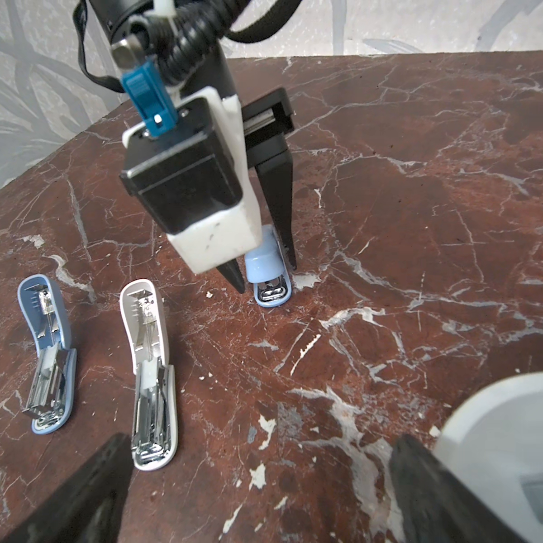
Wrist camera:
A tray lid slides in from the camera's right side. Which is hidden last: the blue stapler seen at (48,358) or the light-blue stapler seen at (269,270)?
The blue stapler.
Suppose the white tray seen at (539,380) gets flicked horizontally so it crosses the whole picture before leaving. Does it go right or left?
Left.
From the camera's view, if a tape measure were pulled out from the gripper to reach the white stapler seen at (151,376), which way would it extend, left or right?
Left.
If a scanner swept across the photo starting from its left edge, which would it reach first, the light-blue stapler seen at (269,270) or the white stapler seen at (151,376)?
The white stapler.
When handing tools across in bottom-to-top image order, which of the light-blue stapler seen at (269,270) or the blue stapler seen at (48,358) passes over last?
The light-blue stapler.
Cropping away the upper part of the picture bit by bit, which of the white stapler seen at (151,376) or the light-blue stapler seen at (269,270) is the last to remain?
The white stapler.
